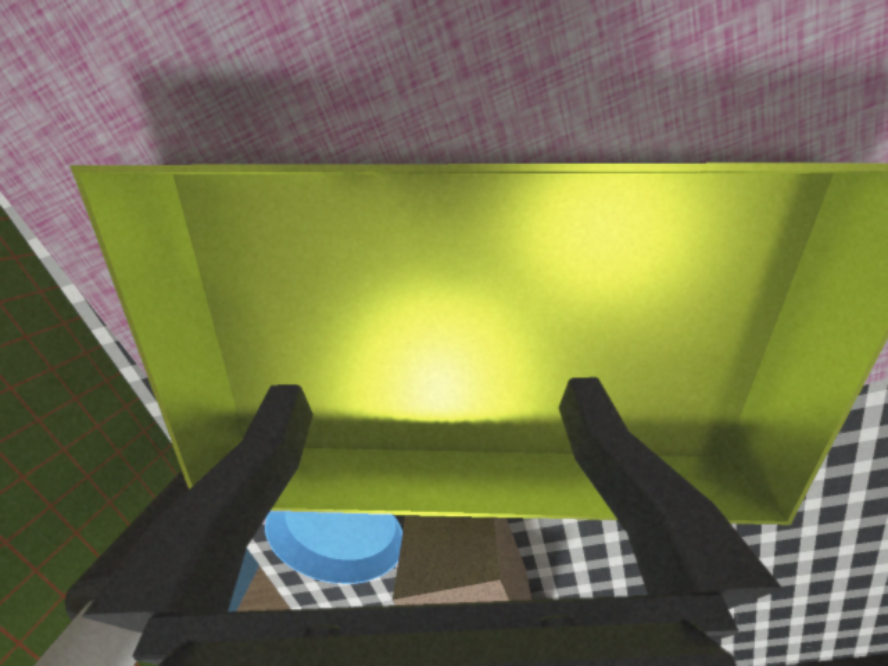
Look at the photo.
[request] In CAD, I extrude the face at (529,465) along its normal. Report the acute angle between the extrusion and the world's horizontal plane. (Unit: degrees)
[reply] 0 degrees
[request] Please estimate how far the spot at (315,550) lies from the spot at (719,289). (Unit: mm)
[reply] 311 mm
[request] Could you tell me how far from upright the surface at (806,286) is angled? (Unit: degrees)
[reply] 0 degrees
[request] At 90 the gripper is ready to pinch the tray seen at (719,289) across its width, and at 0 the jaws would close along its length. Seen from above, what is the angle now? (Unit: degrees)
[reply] 1 degree
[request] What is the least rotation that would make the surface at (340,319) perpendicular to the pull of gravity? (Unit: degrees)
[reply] 0 degrees
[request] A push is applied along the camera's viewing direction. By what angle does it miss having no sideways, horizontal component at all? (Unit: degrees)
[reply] 23 degrees
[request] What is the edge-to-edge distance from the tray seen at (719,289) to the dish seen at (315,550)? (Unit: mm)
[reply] 16 mm
